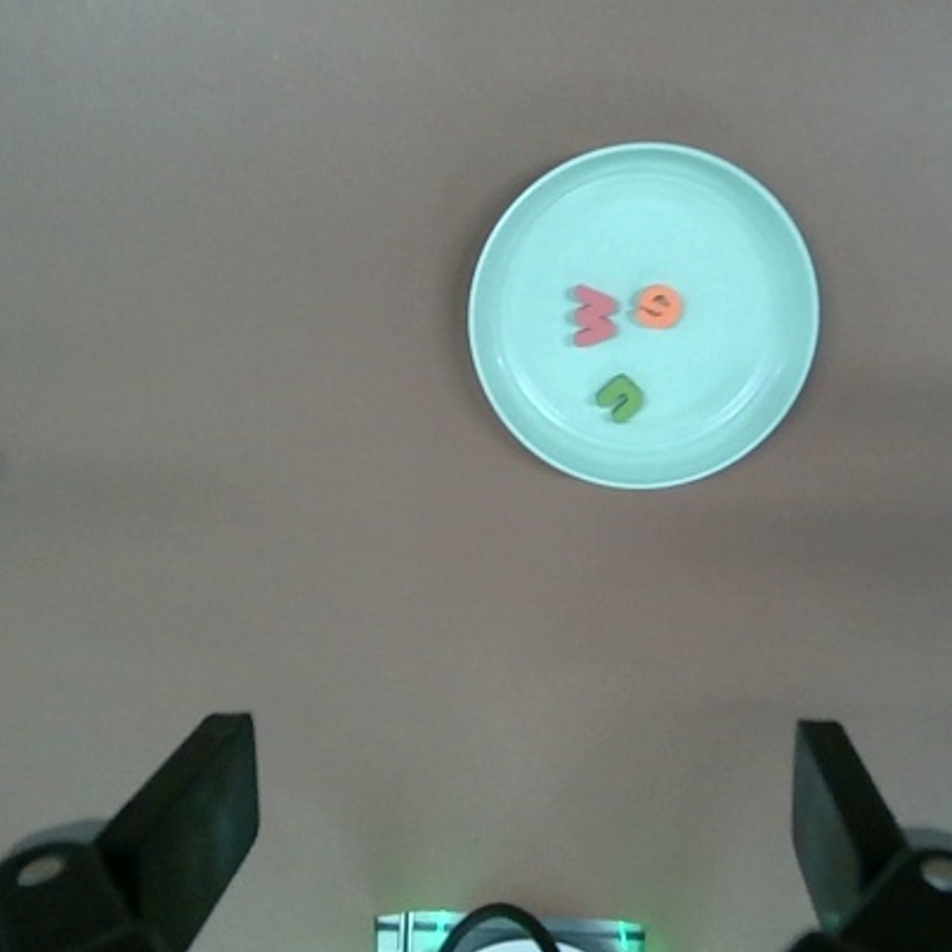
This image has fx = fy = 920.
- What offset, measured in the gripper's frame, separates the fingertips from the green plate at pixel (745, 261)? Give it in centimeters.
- 10.2 centimetres right, 10.1 centimetres up, 37.8 centimetres forward
